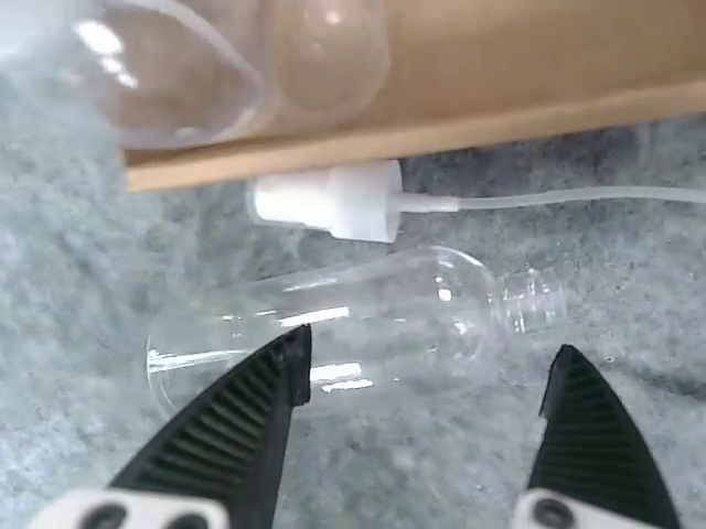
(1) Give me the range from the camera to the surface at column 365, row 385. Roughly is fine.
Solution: 7 inches
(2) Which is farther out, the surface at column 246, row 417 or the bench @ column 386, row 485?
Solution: the bench @ column 386, row 485
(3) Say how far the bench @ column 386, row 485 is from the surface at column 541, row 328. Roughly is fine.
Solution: 3 inches
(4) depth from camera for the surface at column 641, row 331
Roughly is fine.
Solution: 6 inches
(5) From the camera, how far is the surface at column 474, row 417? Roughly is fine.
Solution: 7 inches
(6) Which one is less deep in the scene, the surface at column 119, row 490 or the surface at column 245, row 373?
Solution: the surface at column 119, row 490
